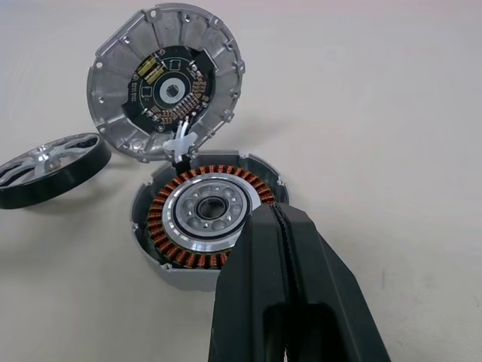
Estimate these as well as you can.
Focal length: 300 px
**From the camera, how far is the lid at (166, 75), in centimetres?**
Roughly 16.2 cm

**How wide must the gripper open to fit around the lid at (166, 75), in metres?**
Roughly 0.090 m

